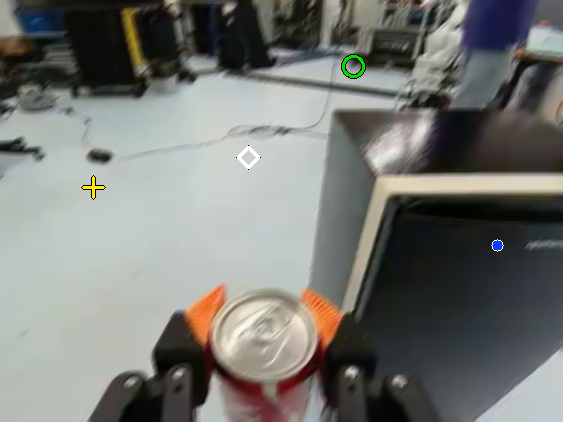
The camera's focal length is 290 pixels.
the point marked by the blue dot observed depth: 0.4 meters
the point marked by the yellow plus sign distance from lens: 2.0 meters
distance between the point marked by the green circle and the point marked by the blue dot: 6.3 meters
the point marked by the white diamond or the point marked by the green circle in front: the point marked by the white diamond
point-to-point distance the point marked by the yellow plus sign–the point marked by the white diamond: 1.2 meters
